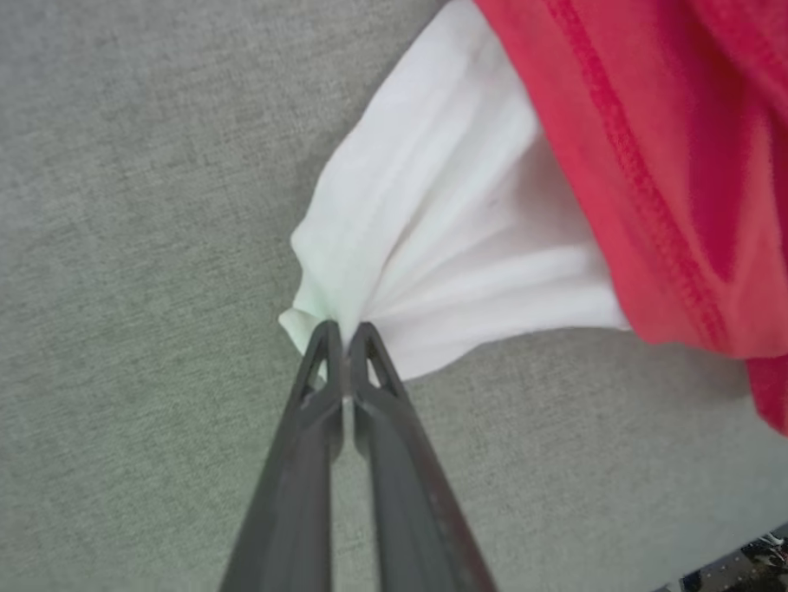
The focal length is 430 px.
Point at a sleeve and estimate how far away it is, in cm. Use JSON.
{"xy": [457, 228], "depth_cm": 10.9}
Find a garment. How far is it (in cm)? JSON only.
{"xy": [708, 167], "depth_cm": 10.5}
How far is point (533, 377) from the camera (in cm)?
13.3
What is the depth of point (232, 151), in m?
0.112
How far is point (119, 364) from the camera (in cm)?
11.4
